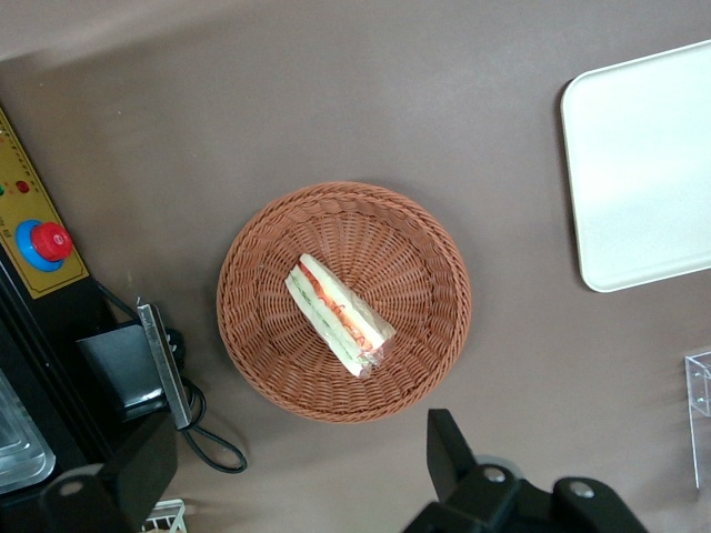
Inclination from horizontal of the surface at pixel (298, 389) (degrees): 54°
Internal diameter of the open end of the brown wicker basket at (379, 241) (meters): 0.27 m
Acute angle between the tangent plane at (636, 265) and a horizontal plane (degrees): 1°
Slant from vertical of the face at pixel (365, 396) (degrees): 36°
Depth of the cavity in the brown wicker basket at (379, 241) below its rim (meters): 0.04 m
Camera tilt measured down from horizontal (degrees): 76°
